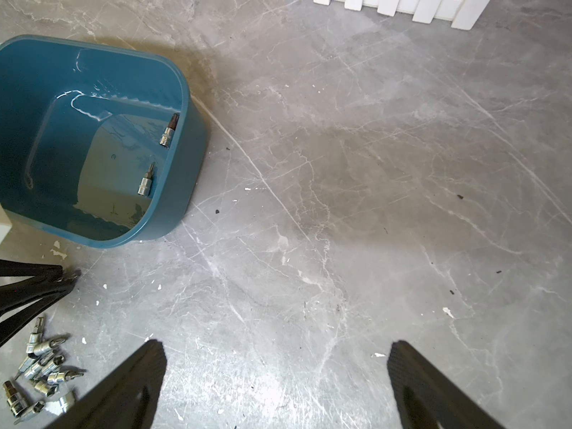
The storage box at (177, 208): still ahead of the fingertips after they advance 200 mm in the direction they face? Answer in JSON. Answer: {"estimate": false}
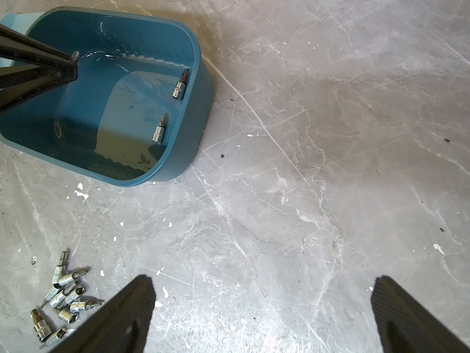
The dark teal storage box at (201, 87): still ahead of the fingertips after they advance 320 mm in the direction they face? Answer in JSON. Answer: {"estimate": false}
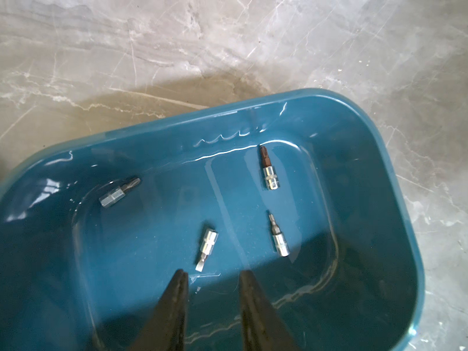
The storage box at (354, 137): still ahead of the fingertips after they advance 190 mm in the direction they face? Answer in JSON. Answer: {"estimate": false}
